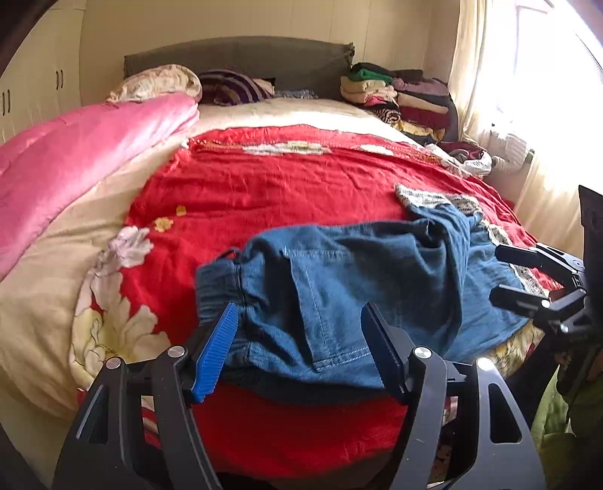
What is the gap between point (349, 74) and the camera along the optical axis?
1.58 m

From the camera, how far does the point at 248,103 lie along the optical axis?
125.4cm

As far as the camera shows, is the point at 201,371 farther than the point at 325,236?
No

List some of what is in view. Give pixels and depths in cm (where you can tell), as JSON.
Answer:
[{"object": "red floral bedspread", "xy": [270, 189], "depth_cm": 34.6}, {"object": "pink quilt", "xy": [76, 157]}, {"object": "grey headboard", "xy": [233, 57], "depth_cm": 139.9}]

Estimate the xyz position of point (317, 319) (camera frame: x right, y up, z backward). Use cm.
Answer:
(1.3, -5.1, -16.1)

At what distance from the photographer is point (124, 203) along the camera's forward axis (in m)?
0.31

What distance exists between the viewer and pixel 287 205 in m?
0.32

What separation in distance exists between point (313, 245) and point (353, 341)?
0.09 m

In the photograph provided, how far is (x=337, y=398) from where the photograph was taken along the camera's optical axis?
13.7 centimetres

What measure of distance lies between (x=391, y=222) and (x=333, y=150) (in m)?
0.34

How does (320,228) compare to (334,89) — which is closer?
(320,228)

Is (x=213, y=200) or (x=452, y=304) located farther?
(x=213, y=200)

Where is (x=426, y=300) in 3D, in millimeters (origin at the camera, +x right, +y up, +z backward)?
(128, -53, -204)

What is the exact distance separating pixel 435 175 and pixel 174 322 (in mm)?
618

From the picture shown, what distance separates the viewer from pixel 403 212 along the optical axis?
0.34 meters

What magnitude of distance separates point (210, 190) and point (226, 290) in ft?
0.73

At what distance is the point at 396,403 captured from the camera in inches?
6.12

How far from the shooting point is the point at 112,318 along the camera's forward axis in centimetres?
16.2
